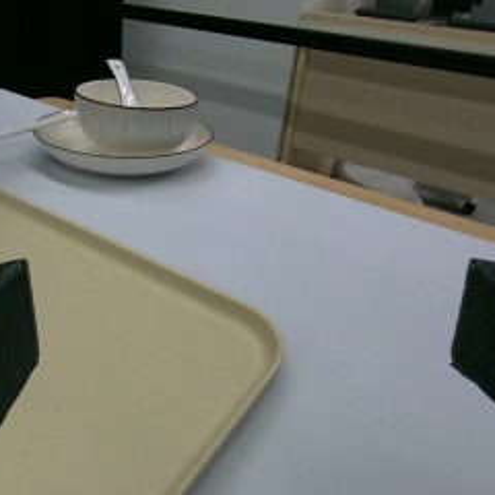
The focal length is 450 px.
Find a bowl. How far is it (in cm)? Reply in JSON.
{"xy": [141, 128], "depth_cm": 38.5}
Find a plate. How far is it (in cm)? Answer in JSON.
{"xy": [168, 161], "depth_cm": 40.2}
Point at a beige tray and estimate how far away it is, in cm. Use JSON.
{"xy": [161, 355], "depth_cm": 22.5}
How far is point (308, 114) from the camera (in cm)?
144.6
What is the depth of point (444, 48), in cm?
107.5
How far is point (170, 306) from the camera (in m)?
0.259
